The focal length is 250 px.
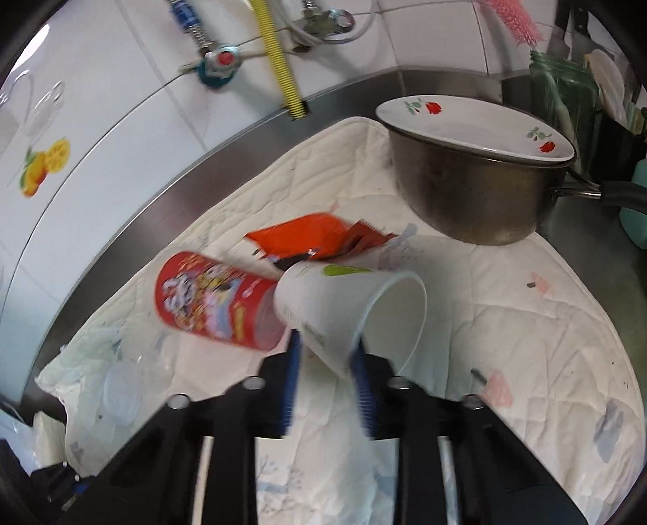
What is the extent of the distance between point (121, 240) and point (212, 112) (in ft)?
0.61

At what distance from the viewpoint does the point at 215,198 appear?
264mm

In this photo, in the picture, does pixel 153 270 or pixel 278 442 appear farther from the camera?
pixel 153 270

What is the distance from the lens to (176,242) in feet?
0.86

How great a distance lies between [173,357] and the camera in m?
0.23

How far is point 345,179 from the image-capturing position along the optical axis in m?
0.29

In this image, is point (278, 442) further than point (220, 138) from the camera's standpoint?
No

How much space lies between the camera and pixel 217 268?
0.18 metres

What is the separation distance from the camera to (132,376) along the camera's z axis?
0.748ft

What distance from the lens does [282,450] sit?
0.14 m

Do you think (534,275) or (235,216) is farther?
(235,216)

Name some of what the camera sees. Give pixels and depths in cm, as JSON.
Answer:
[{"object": "red snack can", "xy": [214, 303], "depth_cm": 16.5}, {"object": "white paper cup", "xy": [356, 311], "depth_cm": 11.2}, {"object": "red wrapper", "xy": [316, 238], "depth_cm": 16.7}, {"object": "steel pot", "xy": [473, 198], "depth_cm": 15.2}]

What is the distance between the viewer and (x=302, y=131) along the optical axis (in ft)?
0.88

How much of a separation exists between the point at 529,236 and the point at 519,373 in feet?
0.42

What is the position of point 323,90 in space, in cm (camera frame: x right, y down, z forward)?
(0.2, -24.1, 26.0)

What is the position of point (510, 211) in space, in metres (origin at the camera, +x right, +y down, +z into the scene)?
(0.141, -0.047, 0.142)

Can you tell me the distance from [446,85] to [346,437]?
1.323 ft

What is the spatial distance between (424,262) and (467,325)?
6.6 cm
